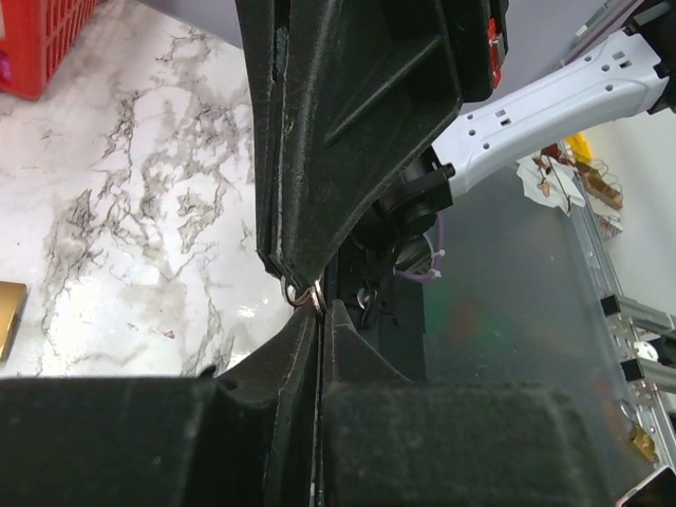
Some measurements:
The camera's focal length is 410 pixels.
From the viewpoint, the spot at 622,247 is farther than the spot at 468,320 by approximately 1710 millimetres.
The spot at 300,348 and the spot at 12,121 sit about 417 millimetres from each other.
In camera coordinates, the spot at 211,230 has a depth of 412 millimetres.
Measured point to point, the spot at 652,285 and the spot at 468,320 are 2088 millimetres apart.
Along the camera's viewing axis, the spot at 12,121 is 367 millimetres out.
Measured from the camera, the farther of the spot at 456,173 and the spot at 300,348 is the spot at 456,173.
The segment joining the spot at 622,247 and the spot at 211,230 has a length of 2467 millimetres.
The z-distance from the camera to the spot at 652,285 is 2062 millimetres.
